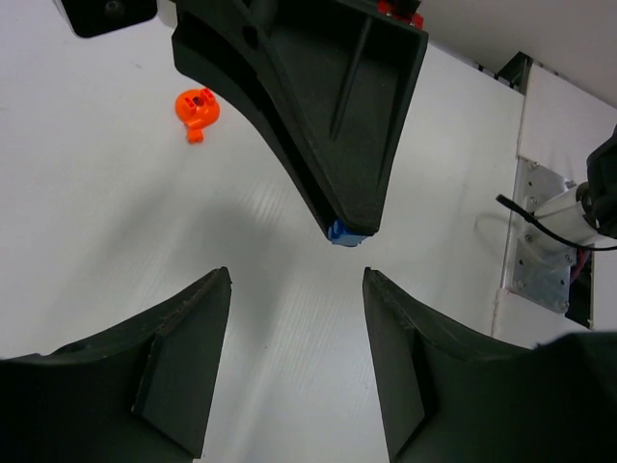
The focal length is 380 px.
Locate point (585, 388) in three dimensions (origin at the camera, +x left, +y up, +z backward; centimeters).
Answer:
(-2.6, -1.5, -3.5)

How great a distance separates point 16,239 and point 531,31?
0.713 m

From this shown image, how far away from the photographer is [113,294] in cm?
32.8

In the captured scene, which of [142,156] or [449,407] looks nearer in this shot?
[449,407]

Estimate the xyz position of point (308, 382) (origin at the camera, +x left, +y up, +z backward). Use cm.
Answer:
(0.4, -13.8, -34.6)

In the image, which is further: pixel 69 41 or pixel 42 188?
pixel 69 41

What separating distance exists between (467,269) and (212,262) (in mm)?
286

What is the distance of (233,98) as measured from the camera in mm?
173

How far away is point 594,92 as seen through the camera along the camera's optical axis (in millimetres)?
619

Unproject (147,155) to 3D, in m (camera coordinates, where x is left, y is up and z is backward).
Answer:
(0.166, 0.077, -0.381)

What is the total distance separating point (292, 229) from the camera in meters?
0.395

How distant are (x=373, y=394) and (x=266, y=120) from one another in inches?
11.59

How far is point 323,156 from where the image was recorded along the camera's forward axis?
134 millimetres

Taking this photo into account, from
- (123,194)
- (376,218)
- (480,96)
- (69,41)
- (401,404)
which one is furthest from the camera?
(480,96)

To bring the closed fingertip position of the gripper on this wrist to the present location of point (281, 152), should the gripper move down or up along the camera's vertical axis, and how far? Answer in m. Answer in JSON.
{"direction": "up", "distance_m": 0.051}

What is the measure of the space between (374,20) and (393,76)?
0.022m

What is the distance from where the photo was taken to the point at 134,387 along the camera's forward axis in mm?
70

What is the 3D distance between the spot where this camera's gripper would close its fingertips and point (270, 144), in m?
0.060

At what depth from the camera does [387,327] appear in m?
0.105

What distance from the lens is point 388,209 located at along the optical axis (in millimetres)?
437

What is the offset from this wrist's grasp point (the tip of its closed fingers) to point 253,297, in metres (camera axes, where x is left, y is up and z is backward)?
(0.050, -0.044, -0.210)

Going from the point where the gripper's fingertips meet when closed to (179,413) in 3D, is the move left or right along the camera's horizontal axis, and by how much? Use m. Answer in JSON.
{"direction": "left", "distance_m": 0.026}

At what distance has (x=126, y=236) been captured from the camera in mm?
348

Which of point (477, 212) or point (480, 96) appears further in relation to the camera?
point (480, 96)

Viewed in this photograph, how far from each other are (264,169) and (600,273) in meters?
0.452

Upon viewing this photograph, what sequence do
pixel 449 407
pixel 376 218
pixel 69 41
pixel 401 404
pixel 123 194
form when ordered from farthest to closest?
pixel 69 41, pixel 123 194, pixel 376 218, pixel 401 404, pixel 449 407

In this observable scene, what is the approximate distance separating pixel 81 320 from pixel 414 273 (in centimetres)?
32.4
